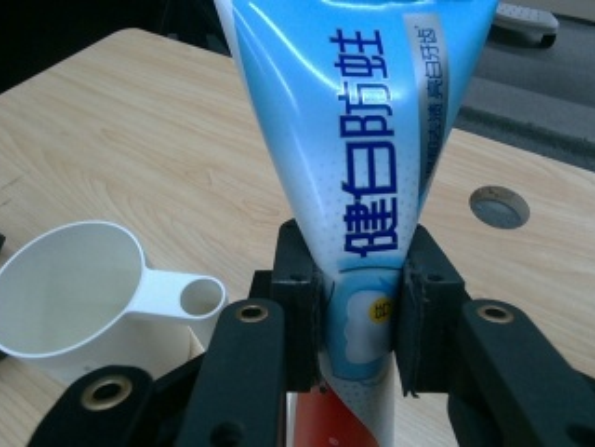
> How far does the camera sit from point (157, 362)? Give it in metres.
Somewhere near 0.226 metres.
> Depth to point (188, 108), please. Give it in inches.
Estimated at 17.7 inches.
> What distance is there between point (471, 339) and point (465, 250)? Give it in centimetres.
Estimated: 26.7 centimetres.
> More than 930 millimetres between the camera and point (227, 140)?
No.
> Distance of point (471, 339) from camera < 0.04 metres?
No.
